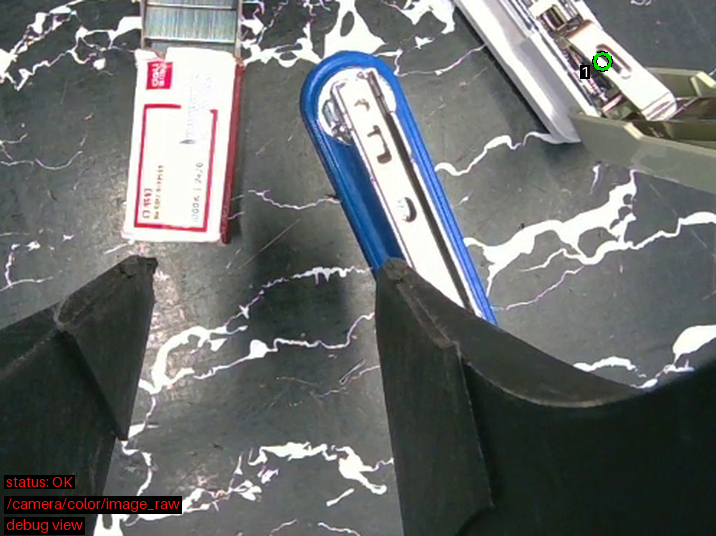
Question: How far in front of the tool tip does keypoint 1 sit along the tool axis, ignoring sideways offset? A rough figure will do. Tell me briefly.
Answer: About 0.07 m along the axis.

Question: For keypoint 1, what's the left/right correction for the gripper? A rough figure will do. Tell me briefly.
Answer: 0.11 m to the right, more or less.

